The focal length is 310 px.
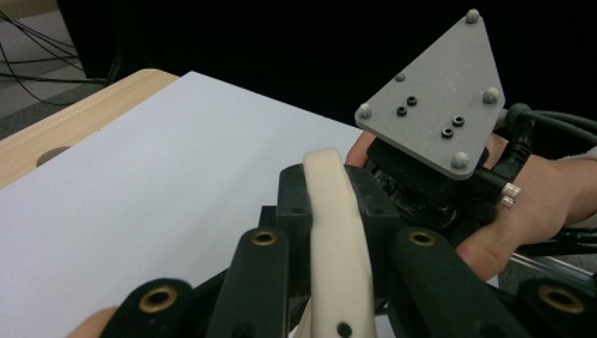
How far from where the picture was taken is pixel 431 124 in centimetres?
13.5

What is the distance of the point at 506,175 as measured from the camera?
15.3cm

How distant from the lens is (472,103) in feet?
0.440

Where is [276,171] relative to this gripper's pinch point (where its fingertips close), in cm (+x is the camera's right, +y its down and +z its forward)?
(-3.5, -0.4, 27.3)

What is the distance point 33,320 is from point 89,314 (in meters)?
0.038

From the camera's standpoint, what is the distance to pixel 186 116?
0.437 m

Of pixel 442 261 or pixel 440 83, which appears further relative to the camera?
pixel 440 83

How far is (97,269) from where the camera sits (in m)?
0.265

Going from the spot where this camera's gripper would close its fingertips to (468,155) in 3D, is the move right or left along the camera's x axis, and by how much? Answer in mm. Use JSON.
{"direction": "right", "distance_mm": 60}

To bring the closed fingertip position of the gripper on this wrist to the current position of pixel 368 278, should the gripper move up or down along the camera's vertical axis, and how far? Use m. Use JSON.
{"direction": "down", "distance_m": 0.019}

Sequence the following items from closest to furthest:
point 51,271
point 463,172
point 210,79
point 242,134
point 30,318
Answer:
point 463,172 → point 30,318 → point 51,271 → point 242,134 → point 210,79

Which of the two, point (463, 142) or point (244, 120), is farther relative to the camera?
point (244, 120)

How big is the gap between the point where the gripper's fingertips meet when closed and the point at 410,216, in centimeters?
7.4

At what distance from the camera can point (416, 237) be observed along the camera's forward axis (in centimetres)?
7.4

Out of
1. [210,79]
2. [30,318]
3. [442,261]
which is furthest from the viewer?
[210,79]

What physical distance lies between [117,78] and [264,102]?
3.654 ft

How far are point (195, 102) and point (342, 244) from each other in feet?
1.446

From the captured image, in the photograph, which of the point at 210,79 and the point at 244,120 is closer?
the point at 244,120

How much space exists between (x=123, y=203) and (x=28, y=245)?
0.081m

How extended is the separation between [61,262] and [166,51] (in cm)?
120.0

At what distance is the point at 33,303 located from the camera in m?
0.238

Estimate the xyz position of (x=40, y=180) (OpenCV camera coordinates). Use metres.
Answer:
(-0.272, 0.013, 0.321)

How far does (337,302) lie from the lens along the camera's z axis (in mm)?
67

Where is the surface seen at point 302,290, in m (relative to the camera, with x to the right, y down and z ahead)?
(0.002, 0.033, 0.082)

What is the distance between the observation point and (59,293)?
0.246 meters

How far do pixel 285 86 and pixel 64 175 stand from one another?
87.2cm

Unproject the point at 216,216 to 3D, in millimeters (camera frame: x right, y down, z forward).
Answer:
(-85, 51, 324)
